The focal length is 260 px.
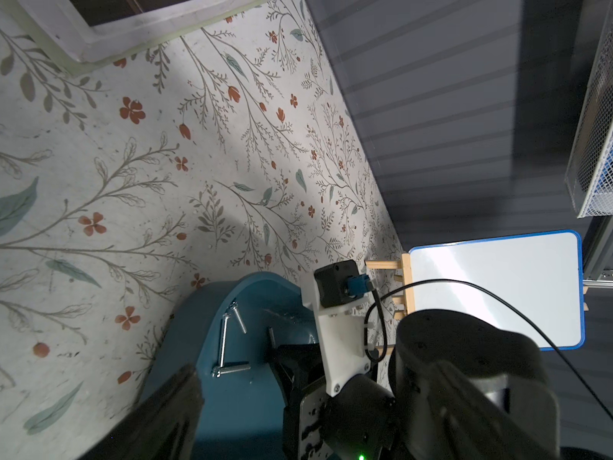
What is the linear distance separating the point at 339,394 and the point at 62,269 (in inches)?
7.57

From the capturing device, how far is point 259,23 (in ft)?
0.96

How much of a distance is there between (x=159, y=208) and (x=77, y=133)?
0.06 metres

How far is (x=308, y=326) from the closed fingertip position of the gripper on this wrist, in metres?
0.25

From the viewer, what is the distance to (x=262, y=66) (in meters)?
0.29

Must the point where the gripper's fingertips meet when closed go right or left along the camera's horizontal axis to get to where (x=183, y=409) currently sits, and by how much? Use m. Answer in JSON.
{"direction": "left", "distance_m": 0.042}

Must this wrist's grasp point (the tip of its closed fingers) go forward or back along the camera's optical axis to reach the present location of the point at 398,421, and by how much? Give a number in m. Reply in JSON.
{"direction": "forward", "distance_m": 0.062}

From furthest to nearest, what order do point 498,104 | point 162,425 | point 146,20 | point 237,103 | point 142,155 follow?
point 498,104 → point 237,103 → point 142,155 → point 146,20 → point 162,425

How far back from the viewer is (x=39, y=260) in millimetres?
141

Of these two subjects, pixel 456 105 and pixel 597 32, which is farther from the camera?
pixel 456 105

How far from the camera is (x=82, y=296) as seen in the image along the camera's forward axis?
155 mm

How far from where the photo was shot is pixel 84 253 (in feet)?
0.51

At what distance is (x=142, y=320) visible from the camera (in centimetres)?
18.1

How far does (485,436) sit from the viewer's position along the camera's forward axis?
0.06m

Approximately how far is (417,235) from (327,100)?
0.50 metres

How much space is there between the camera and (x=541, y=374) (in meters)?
0.11

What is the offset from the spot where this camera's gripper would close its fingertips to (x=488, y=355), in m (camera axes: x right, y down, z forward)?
(0.080, 0.003, 0.019)

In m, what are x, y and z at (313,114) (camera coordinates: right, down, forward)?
(0.012, -0.160, 0.383)

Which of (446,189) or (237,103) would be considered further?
(446,189)

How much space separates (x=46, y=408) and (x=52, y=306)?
0.05 metres

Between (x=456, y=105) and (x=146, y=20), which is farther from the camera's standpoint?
(x=456, y=105)

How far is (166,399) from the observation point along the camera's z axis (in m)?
0.08

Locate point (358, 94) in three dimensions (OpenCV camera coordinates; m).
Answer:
(0.103, -0.250, 0.503)

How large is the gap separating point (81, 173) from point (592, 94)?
57.9 centimetres

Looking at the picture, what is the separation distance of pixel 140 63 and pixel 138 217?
10.4 cm

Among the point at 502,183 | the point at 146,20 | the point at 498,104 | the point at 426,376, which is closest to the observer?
the point at 426,376

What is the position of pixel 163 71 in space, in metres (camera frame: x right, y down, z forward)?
(-0.110, -0.114, 0.200)
